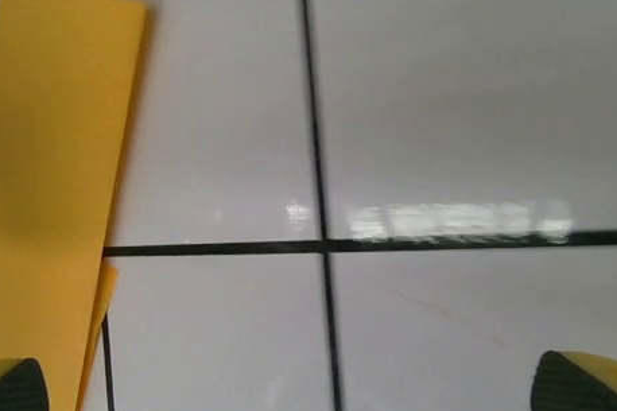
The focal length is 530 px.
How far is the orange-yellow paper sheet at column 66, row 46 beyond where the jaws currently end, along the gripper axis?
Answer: about 15.2 cm
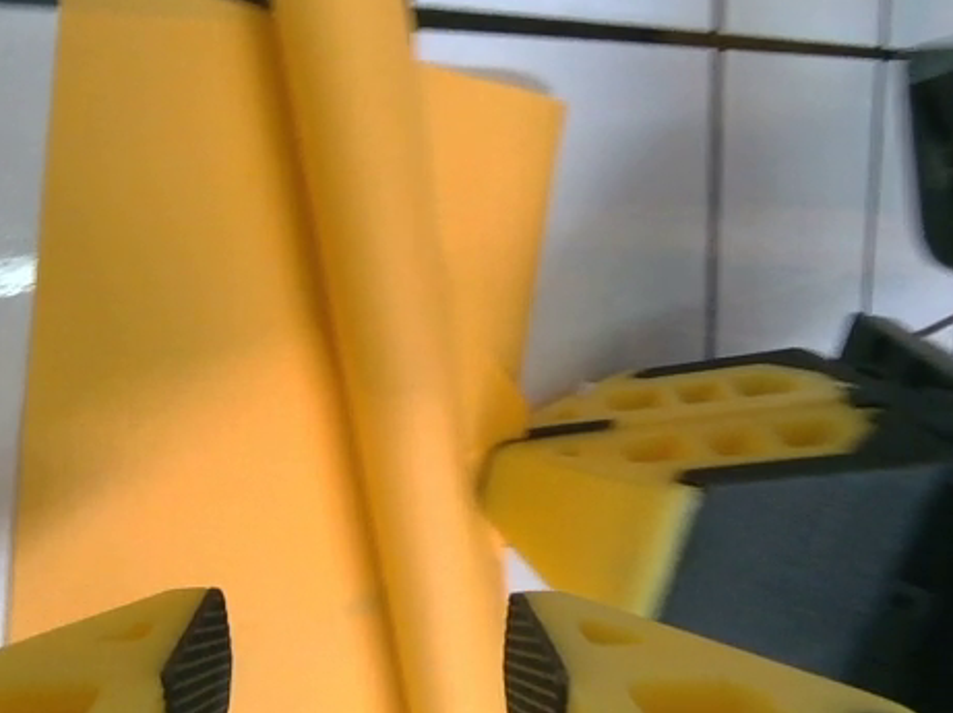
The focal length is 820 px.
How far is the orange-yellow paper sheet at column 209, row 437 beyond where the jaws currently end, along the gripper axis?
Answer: about 3.2 cm
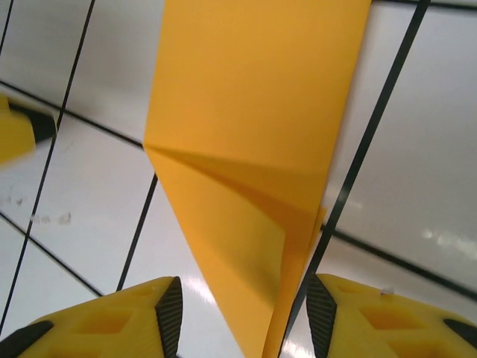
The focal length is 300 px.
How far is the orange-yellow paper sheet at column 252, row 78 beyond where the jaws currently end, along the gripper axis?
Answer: about 8.5 cm
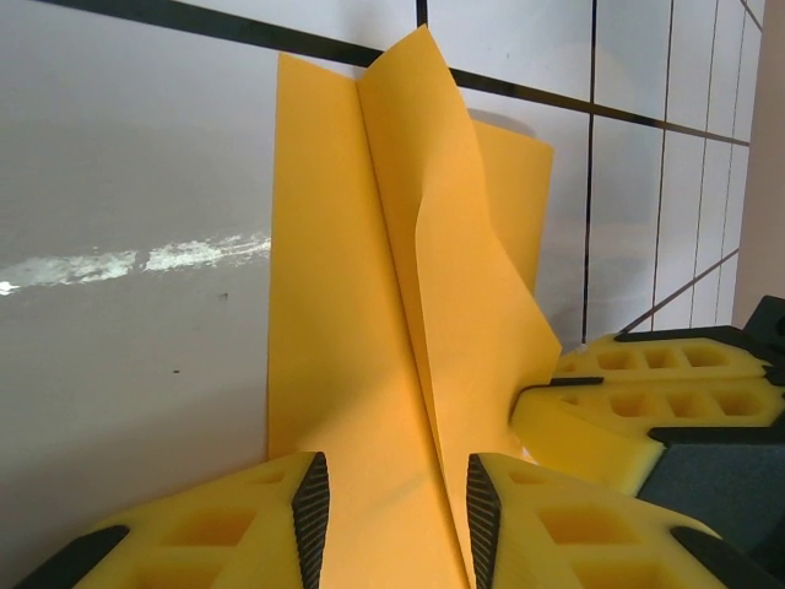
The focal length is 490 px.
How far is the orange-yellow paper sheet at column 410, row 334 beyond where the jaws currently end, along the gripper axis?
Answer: about 3.2 cm
